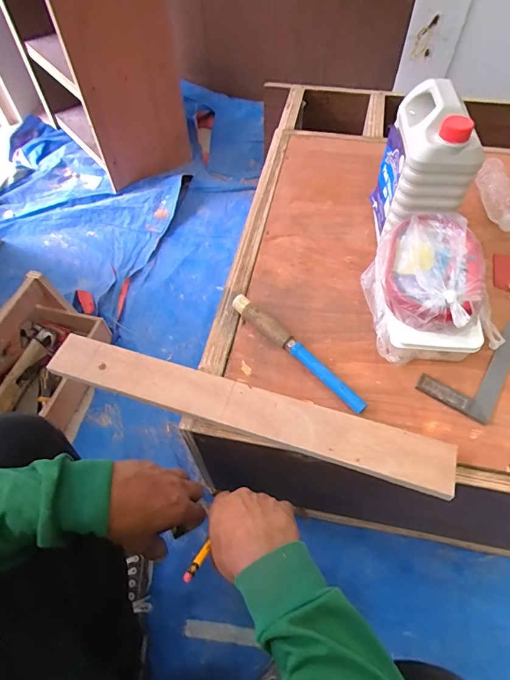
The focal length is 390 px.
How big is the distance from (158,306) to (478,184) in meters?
0.80

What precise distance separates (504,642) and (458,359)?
505 millimetres

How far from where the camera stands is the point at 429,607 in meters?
0.70

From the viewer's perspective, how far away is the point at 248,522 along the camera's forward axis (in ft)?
1.20

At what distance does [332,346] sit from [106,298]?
729 mm

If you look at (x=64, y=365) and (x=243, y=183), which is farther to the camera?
(x=243, y=183)

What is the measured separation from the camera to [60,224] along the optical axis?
49.77 inches

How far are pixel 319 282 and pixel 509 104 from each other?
838 millimetres

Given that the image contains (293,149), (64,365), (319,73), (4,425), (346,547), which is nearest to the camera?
(4,425)

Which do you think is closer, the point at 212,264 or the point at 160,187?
the point at 212,264

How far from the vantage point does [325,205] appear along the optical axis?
80.2 cm

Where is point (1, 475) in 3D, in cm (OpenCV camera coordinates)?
(-25.0, 13.4, 38.8)

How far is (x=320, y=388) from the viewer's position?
57.5 cm

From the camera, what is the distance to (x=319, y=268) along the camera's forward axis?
0.70m

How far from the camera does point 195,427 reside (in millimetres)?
546

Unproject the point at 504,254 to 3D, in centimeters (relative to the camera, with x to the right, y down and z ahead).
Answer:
(45.0, -15.4, 70.8)

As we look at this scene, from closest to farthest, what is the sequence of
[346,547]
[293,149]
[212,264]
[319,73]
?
[346,547], [293,149], [212,264], [319,73]

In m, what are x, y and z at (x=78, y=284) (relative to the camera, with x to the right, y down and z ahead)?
(-0.496, -0.156, 1.104)

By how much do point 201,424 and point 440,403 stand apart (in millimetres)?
338

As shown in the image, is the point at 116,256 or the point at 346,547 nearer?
the point at 346,547

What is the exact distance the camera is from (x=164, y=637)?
27.10 inches

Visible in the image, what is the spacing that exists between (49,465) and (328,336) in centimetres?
41.9

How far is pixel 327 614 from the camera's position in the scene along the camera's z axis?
0.30 m
